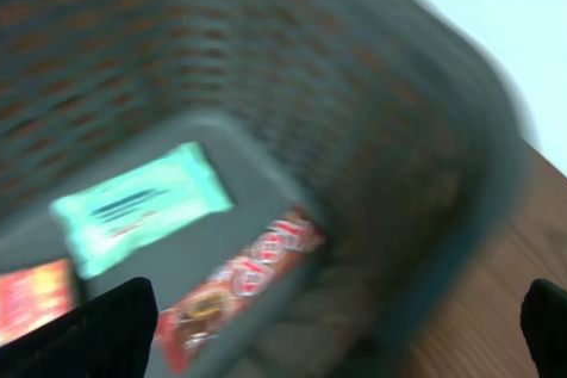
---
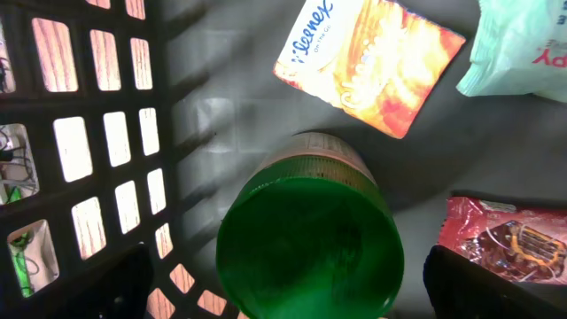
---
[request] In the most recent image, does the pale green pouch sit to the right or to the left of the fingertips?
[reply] right
